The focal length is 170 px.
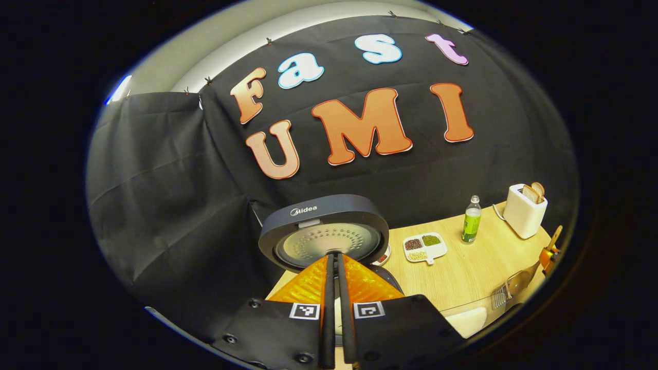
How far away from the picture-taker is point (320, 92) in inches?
23.30

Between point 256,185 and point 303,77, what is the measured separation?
0.764m

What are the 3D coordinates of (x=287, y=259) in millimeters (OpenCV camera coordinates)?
(-85, 169, 302)

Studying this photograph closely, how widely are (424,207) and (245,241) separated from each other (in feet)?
3.399

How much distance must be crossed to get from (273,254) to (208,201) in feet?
2.365

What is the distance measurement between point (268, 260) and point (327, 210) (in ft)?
3.617

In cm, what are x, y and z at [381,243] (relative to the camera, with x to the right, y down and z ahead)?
(9.7, 11.9, 27.8)

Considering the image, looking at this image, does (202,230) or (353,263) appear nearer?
(353,263)

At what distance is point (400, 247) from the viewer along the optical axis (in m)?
0.562

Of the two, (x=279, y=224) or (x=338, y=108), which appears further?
(x=338, y=108)

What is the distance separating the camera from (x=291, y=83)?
613mm

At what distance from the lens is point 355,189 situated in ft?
2.383

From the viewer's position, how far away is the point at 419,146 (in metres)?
0.566

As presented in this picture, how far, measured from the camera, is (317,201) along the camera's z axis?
0.722 feet

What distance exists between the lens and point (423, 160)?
58.4cm

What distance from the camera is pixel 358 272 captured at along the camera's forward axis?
108mm
